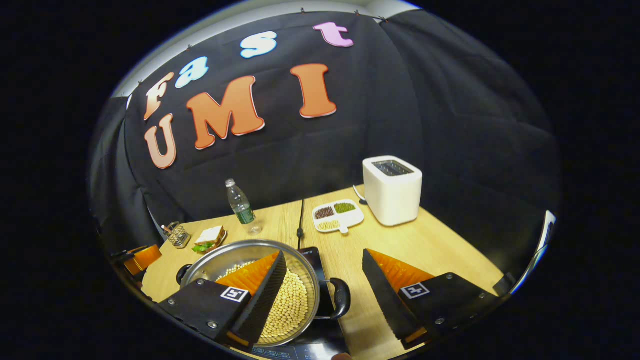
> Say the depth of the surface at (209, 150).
600 mm.
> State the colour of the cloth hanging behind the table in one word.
Black
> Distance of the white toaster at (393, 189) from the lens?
357 mm.
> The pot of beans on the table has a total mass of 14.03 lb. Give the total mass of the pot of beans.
14.03 lb
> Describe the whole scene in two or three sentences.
A fisheye view shows a wooden table with a metal pot of pale yellow beans, a sandwich, a plastic bottle, a divided tray of beans and a white appliance. Behind the table hangs a black cloth with colourful letters spelling "Fast UMI". Two gripper fingers with orange inner faces reach in from the bottom of the view.
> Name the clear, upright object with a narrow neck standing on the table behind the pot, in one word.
Bottle
